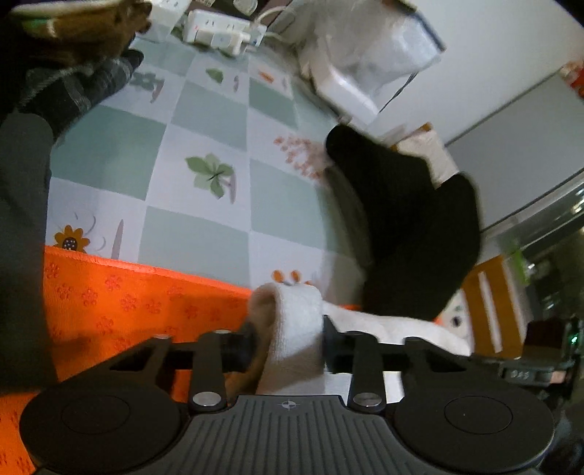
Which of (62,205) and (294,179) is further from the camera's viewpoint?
(294,179)

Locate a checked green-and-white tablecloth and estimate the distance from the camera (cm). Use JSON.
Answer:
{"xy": [204, 175], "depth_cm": 24.7}

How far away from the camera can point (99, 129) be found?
7.31 inches

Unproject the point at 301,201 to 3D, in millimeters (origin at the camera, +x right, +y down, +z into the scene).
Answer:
(15, -65, 325)

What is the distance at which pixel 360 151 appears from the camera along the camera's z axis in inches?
13.37

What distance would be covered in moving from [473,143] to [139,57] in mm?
1369

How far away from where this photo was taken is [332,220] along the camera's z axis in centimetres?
35.0

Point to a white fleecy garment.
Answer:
[295, 329]

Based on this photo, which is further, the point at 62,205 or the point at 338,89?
the point at 338,89

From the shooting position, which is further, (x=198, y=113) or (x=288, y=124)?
(x=288, y=124)

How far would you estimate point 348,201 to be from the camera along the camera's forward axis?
1.192ft

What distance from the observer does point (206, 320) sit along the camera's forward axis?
0.19 m

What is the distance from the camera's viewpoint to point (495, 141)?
931 mm

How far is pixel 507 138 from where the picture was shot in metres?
0.88

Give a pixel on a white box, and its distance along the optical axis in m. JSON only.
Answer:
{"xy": [350, 87], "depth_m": 0.464}

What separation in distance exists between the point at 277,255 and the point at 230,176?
96 mm

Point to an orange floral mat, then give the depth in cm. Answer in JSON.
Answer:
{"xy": [120, 296], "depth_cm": 15.4}

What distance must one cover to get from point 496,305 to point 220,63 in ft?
3.76

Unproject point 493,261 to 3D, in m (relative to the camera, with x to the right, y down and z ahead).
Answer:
(0.826, 0.024, 0.882)

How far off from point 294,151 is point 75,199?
0.957ft

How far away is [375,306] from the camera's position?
0.25 m
